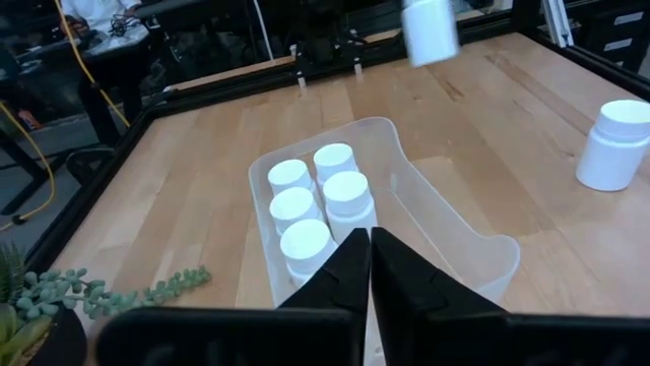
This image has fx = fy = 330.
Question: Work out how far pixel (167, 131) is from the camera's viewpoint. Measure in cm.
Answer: 59.7 cm.

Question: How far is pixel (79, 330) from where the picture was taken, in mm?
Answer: 265 mm.

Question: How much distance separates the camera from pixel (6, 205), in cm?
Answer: 215.6 cm.

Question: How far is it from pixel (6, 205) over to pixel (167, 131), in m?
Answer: 2.420 m.

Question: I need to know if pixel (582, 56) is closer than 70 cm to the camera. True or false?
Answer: True.

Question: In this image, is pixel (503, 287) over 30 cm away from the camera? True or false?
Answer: False.

